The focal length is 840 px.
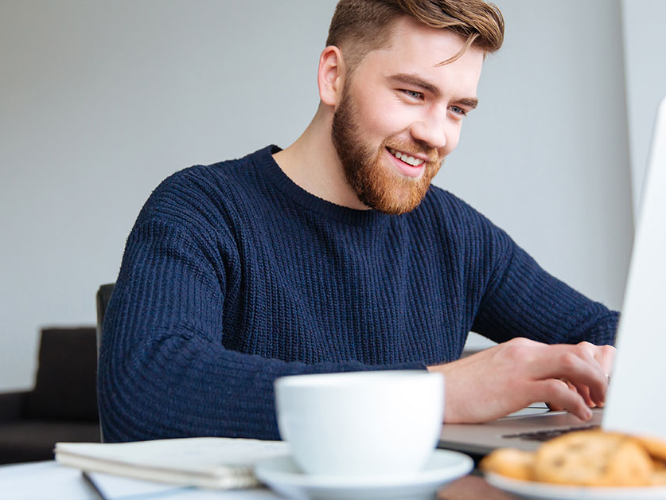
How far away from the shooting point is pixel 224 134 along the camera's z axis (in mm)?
3994

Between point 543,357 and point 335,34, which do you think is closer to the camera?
point 543,357

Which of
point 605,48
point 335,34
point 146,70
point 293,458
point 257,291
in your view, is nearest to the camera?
point 293,458

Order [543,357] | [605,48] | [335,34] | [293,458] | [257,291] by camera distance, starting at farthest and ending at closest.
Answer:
[605,48], [335,34], [257,291], [543,357], [293,458]

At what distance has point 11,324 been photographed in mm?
5028

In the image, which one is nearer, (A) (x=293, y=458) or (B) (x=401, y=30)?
(A) (x=293, y=458)

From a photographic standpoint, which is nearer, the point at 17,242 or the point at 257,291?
the point at 257,291

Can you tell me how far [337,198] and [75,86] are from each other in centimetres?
366

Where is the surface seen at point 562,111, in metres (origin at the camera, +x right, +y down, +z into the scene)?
(0.80, -0.48, 2.99)

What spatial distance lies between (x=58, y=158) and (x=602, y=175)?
3124mm

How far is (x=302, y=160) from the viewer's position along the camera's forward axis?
4.86 feet

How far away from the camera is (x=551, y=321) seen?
151 centimetres

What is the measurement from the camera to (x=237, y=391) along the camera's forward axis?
30.4 inches

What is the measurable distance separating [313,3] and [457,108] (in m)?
2.43

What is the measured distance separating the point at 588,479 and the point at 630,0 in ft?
8.44

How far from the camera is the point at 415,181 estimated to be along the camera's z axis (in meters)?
1.40

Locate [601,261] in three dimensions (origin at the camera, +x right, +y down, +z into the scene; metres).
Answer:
(0.90, 0.04, 2.89)

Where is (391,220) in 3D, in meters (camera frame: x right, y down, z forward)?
(0.10, -0.05, 1.50)

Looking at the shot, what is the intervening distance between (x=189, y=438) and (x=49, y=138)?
4396 millimetres

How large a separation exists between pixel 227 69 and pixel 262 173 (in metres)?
2.71

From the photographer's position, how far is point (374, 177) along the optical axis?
1383mm

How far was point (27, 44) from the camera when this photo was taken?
4990 millimetres

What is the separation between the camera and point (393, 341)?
54.7 inches
